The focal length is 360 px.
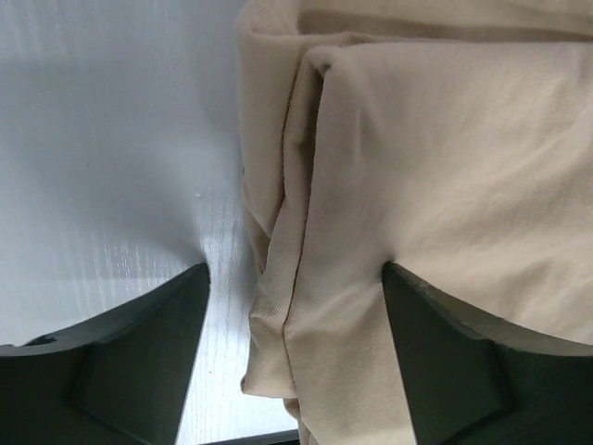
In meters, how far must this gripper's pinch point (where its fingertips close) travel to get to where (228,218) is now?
0.035

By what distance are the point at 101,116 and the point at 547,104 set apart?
13.3cm

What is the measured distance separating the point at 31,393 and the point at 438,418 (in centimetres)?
8.7

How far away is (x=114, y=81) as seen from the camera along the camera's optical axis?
9.9cm

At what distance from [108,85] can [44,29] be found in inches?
0.69

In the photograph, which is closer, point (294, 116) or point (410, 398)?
point (294, 116)

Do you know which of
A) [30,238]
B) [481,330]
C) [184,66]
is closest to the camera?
[481,330]

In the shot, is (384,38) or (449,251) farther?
(449,251)

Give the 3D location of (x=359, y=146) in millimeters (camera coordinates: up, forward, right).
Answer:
(22, 98, 16)

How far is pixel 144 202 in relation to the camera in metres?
0.123

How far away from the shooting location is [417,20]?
0.325 ft

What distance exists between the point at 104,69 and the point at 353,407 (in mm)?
152

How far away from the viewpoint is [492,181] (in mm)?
127

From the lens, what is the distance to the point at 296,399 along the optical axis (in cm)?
16.6

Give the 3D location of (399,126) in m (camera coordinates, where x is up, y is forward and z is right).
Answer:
(0.028, 0.099, 0.028)

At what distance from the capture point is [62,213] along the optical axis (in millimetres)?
119

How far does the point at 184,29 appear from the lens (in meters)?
0.095

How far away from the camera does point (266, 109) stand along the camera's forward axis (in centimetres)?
9.2

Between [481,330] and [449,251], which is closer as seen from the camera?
[481,330]

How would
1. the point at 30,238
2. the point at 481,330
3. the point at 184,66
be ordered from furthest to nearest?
the point at 30,238 → the point at 184,66 → the point at 481,330

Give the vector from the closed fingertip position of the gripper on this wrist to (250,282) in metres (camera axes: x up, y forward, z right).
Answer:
(-0.006, 0.008, -0.019)

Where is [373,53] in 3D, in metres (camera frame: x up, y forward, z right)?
(0.042, 0.087, 0.018)

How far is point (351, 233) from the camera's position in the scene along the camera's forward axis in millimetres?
118

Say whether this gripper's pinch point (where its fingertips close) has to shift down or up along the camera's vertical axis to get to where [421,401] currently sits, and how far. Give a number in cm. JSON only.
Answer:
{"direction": "down", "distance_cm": 3.3}

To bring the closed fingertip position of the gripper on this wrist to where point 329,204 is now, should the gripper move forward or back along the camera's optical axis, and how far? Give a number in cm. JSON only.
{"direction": "back", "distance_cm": 4.1}

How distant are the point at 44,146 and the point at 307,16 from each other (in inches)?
3.27

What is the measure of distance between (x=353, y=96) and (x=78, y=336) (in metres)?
0.081
